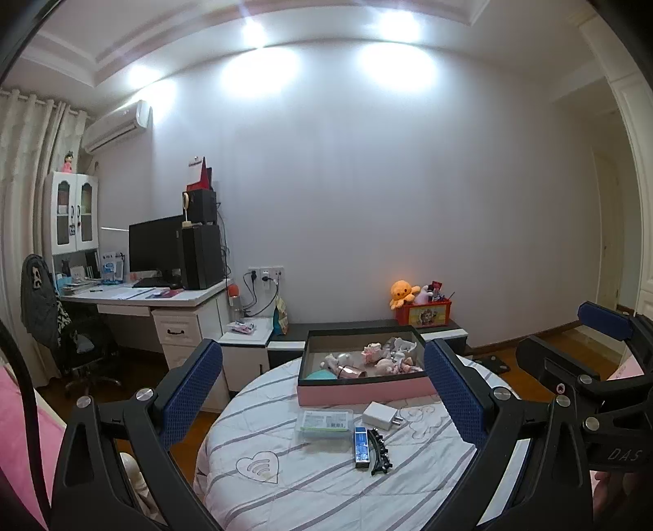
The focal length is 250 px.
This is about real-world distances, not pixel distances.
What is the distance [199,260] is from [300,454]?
1.23 metres

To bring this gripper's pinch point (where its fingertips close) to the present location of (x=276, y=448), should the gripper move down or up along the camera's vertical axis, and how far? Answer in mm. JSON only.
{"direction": "down", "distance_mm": 230}

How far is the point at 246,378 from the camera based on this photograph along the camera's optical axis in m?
1.31

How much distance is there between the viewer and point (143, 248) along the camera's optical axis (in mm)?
1438

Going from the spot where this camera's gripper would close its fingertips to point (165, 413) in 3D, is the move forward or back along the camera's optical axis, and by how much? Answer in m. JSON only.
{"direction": "back", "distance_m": 0.070}

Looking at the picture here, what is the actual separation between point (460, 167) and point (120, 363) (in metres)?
2.99

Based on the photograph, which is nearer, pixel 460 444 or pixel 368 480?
pixel 368 480

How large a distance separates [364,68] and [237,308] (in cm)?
190.8

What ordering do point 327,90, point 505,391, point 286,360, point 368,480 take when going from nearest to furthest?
point 505,391 < point 368,480 < point 286,360 < point 327,90

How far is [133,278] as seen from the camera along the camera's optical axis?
5.239 ft

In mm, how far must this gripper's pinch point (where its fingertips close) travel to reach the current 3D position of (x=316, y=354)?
503

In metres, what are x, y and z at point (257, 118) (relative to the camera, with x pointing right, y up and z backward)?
(-0.434, 1.024, -1.459)

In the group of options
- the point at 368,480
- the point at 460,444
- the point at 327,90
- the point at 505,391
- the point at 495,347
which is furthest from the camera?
the point at 495,347

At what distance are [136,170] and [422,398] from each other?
2.29 metres

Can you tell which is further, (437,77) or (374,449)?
(437,77)

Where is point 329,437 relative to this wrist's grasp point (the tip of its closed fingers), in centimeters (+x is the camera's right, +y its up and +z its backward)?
(1.3, -21.0, -17.7)

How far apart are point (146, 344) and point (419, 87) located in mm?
3028

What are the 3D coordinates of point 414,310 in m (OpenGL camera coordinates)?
(0.548, -0.244, -1.393)

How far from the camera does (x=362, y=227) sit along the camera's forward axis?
5.044 ft

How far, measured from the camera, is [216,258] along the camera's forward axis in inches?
57.05

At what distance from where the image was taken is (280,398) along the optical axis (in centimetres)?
42.8

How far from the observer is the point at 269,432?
0.33 m

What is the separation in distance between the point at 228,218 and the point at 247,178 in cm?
28.7

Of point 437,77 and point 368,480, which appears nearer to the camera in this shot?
point 368,480

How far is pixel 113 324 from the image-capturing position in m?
1.73

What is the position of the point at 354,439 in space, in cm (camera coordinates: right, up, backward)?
(5.0, -25.3, -31.0)

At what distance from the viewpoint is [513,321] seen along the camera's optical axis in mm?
1602
